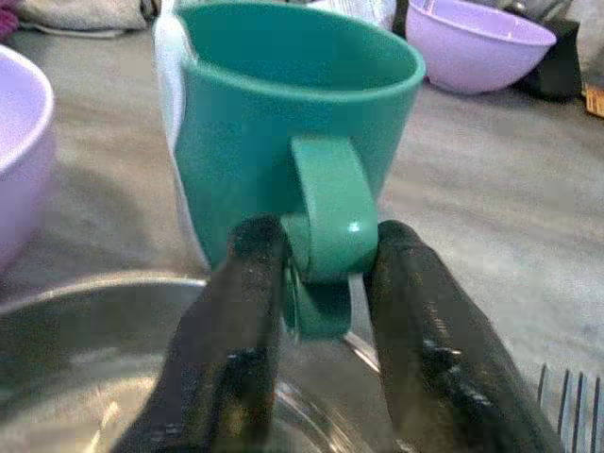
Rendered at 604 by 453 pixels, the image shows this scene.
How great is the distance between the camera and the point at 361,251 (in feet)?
0.27

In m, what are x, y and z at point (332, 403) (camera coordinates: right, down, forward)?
(0.009, 0.053, 0.113)

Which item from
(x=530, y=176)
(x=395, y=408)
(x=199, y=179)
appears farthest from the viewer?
(x=530, y=176)

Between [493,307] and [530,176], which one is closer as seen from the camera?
[493,307]

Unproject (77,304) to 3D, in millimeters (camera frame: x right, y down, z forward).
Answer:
(-67, 24, 114)

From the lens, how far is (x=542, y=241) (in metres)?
0.22

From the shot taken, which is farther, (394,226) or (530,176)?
(530,176)

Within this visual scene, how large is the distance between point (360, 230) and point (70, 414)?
0.323ft

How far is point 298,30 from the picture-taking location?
158mm

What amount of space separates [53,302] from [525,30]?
0.45 metres

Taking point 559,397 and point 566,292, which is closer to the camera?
point 559,397

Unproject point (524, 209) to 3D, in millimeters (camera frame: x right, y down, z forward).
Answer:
(142, -8, 246)

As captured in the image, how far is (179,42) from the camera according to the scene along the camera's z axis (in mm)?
101

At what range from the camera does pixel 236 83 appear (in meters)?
0.09

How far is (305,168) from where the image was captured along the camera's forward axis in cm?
9.0

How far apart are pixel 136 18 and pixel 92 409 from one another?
1.152 feet

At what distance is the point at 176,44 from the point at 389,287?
8.2cm

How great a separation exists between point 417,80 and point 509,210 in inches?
6.49

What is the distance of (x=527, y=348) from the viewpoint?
165 mm

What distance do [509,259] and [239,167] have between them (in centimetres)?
16.8

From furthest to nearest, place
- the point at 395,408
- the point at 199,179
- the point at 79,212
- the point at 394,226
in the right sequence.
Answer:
the point at 79,212 → the point at 199,179 → the point at 394,226 → the point at 395,408

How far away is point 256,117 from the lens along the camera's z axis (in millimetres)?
96

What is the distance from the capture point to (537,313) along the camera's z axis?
7.13 inches
